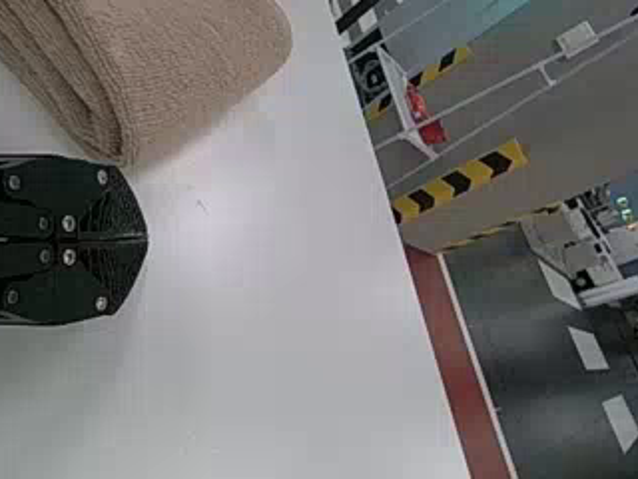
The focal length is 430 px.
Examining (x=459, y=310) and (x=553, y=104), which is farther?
(x=459, y=310)

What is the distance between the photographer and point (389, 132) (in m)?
2.365

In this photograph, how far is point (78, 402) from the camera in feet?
0.527

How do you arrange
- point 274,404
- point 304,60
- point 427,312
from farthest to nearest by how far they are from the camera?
point 427,312 → point 304,60 → point 274,404

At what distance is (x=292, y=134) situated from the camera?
1.211 ft

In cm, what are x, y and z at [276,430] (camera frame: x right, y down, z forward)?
(-2.3, 10.2, 23.0)

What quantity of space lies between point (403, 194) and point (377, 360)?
1980 mm

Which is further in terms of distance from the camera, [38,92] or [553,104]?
[553,104]

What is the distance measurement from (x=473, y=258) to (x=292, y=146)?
365.9 cm

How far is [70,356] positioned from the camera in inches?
6.50

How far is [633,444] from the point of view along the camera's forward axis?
5716mm

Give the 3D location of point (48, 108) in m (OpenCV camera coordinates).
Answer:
(-0.132, -0.064, 0.202)

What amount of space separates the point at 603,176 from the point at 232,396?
2577mm

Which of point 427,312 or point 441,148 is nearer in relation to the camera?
point 441,148

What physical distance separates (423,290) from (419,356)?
238.4 centimetres

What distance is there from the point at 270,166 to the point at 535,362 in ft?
13.893

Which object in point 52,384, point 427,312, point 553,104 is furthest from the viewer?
point 427,312

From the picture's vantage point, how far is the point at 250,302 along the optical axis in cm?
25.3

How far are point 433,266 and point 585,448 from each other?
2507 mm

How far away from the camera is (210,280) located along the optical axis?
236 millimetres

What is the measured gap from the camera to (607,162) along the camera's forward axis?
84.99 inches

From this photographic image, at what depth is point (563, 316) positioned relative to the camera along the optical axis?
5.846 metres

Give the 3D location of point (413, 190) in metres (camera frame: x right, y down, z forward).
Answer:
(0.473, -0.247, 2.218)
